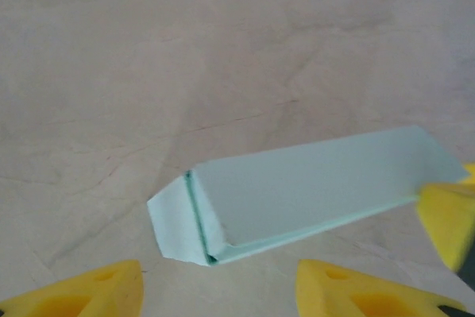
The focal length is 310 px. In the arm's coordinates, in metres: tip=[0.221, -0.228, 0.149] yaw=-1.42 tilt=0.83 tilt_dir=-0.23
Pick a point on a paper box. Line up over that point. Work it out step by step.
Paper box: at (308, 193)
Spot straight below the gripper: (143, 264)
Offset right in the picture ≈ 0.050 m
Offset up in the picture ≈ 0.031 m
Picture right, in the arm's axes = (cos(yaw), sin(yaw)) = (cos(-1.42), sin(-1.42)) = (0.150, -0.989)
Picture up, in the arm's axes = (-sin(yaw), cos(yaw)) = (0.989, 0.150)
Move = offset right × picture right + offset up × picture up = 0.050 × (0.150, -0.989) + 0.031 × (0.989, 0.150) = (0.038, -0.045) m
Goal = tip + move = (0.221, -0.228) + (0.038, -0.045) = (0.259, -0.273) m
Distance to move = √(0.038² + (-0.045)²) = 0.059 m
Lined up before moving (within 0.02 m)? 0.059 ≥ 0.02, so no
